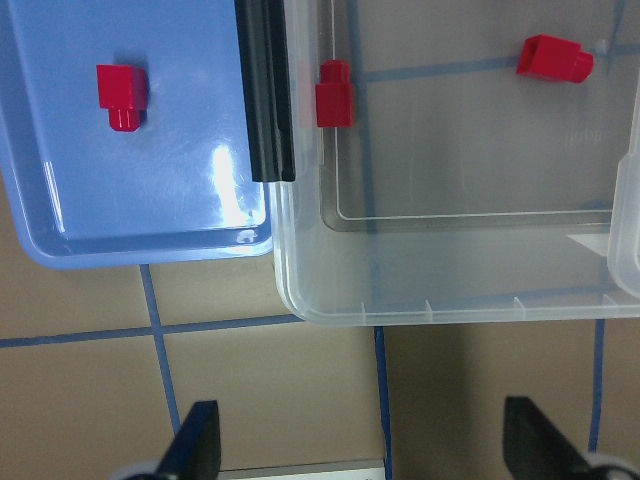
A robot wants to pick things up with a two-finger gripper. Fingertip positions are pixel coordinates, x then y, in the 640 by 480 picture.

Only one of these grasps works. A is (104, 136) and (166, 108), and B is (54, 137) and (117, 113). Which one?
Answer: A

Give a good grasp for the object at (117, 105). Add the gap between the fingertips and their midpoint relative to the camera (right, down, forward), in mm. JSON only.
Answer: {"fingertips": [[87, 106], [169, 88]], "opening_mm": 80, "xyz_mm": [-180, -133, 428]}

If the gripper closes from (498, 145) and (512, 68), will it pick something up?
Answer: No

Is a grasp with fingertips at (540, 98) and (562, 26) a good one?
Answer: Yes

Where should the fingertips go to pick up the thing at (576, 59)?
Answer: [[542, 93], [561, 32]]

